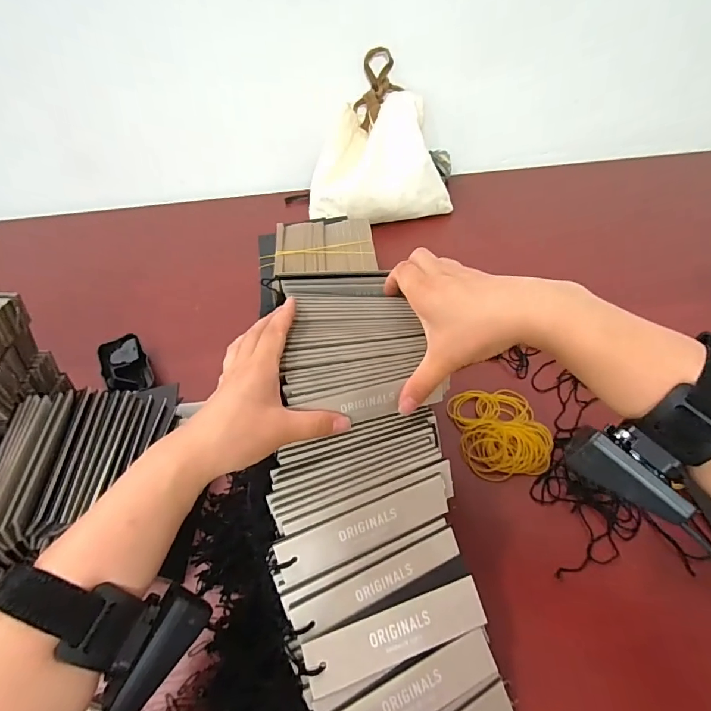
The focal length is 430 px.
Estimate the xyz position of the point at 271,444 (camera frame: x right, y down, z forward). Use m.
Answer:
(-0.057, 0.061, 0.288)

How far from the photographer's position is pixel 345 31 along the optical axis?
0.860 meters

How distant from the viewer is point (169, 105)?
2.637 feet

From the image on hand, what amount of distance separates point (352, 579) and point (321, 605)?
26 mm

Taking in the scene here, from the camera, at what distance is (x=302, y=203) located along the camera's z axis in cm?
83.8

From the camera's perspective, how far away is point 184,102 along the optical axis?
0.812 m

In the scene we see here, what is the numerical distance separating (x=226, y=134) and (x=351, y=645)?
89.8cm

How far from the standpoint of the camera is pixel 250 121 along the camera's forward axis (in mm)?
871

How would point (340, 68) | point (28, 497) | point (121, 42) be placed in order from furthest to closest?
point (340, 68) > point (121, 42) > point (28, 497)

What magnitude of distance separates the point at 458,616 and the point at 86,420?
345 millimetres

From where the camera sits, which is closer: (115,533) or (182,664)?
(115,533)

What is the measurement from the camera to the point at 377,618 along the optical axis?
0.939 ft

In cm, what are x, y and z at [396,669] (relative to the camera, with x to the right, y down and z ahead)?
(2.7, 20.8, 27.9)

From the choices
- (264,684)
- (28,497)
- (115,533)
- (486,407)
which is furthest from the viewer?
(486,407)

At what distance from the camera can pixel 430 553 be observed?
0.304 metres

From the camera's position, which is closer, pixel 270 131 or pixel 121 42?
pixel 121 42

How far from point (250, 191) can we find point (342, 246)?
21.96 inches

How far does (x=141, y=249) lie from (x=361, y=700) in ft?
2.732

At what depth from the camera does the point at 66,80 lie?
2.497 feet

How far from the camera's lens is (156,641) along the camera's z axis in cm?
24.9

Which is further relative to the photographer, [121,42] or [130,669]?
[121,42]

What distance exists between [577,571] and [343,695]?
8.63 inches

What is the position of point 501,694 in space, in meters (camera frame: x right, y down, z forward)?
(0.100, 0.234, 0.290)
